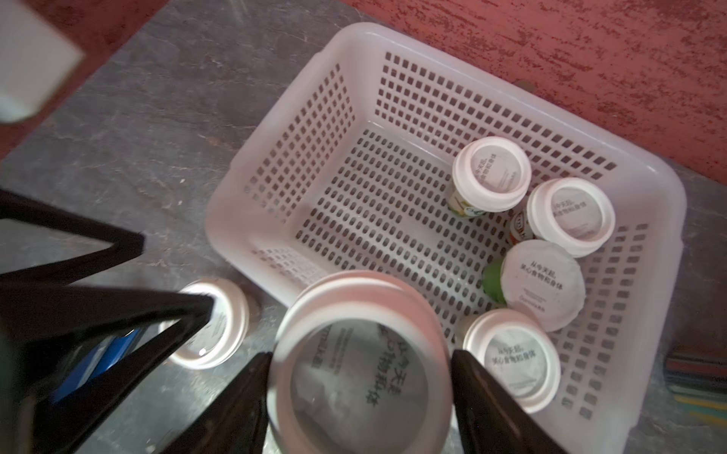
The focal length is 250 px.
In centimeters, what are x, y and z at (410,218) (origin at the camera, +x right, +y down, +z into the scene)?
(6.4, -0.5, 31.6)

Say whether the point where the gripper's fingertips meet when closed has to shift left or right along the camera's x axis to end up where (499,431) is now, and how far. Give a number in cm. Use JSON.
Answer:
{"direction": "right", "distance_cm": 3.3}

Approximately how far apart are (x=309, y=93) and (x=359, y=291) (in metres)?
0.23

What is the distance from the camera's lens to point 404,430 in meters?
0.09

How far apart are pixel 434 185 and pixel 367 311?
0.28m

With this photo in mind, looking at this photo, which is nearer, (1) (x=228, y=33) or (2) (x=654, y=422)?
(2) (x=654, y=422)

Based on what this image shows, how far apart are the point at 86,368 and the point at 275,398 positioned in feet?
1.00

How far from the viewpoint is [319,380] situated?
9.1cm

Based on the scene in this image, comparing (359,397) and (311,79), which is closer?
(359,397)

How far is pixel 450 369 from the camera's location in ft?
0.28

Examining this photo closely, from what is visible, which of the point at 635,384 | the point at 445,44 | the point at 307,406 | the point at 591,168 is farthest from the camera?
the point at 445,44

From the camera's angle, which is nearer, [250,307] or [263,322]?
[250,307]

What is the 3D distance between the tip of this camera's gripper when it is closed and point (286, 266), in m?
0.16

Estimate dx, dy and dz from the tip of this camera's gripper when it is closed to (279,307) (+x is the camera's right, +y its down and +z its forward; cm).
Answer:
(-9.3, 4.1, 20.1)

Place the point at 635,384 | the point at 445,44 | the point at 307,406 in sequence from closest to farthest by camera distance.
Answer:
the point at 307,406, the point at 635,384, the point at 445,44

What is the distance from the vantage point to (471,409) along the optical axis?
0.07m

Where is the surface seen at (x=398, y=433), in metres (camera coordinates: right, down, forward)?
(0.014, 0.067, 0.087)

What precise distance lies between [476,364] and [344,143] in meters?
0.30

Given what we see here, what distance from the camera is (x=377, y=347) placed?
3.60 inches

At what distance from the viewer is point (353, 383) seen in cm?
9.1

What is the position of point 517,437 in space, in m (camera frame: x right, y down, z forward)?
(0.036, 0.045, 0.057)

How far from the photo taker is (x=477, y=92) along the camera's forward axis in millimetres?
258

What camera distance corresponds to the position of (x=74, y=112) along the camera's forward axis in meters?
0.37

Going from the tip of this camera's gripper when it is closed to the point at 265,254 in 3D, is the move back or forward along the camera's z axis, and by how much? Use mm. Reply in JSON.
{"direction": "forward", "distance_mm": 138}

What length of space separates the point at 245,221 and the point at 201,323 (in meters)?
0.12

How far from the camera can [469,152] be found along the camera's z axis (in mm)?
249

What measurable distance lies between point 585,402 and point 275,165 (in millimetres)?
318
